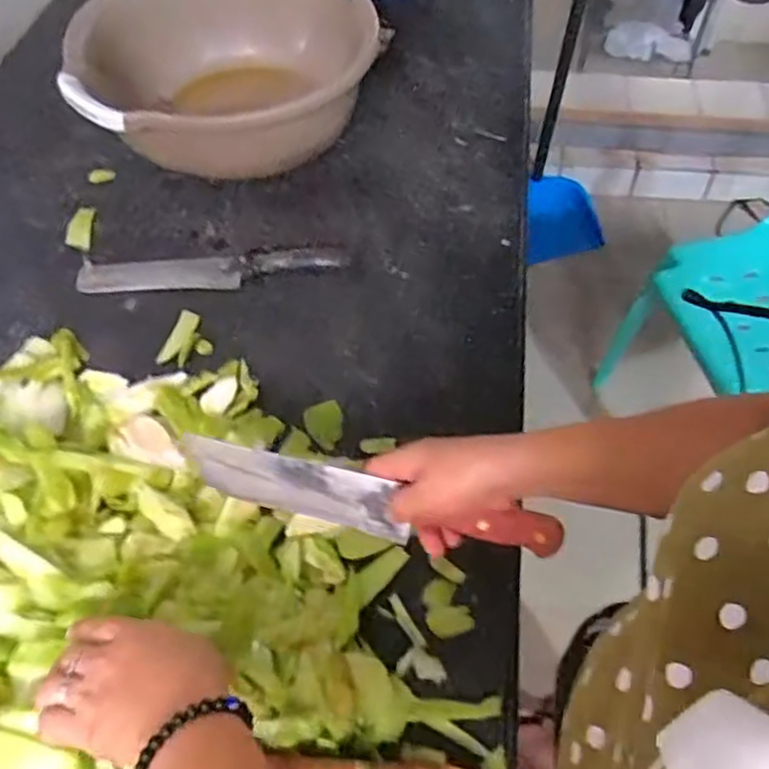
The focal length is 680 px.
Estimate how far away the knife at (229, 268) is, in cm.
73.2
